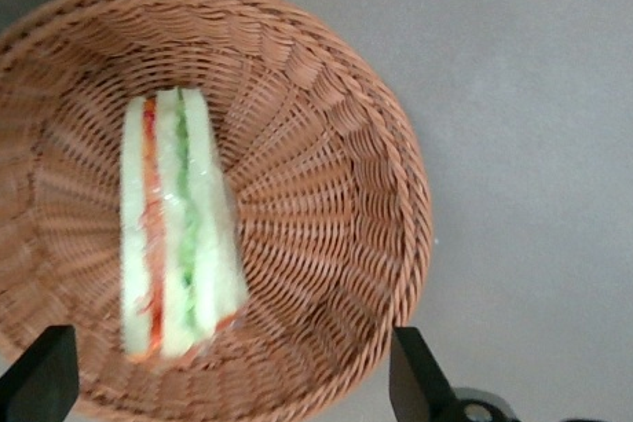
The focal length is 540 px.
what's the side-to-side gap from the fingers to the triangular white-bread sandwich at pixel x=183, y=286 Left 0.032 m.
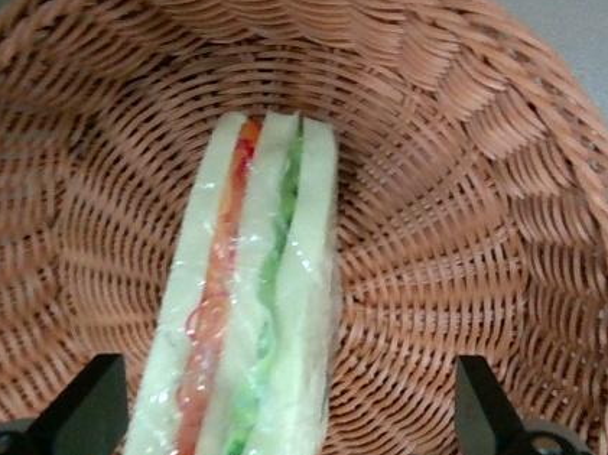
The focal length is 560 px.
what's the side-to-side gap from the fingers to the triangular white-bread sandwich Left 0.019 m.
